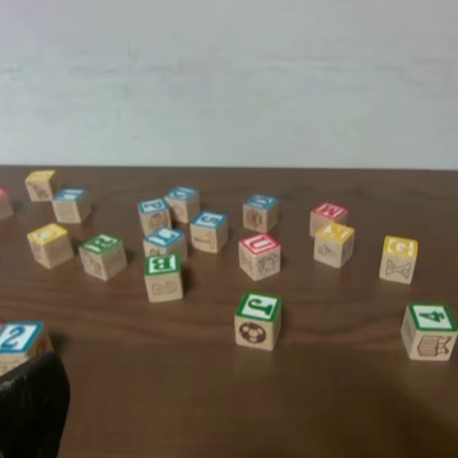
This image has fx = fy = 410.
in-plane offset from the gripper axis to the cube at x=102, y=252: left: 0.150 metres / down: 0.109 metres
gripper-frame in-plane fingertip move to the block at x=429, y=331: right: 0.118 metres / down: 0.119 metres
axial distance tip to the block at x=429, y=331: 0.166 metres
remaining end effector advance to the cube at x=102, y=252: 0.265 metres
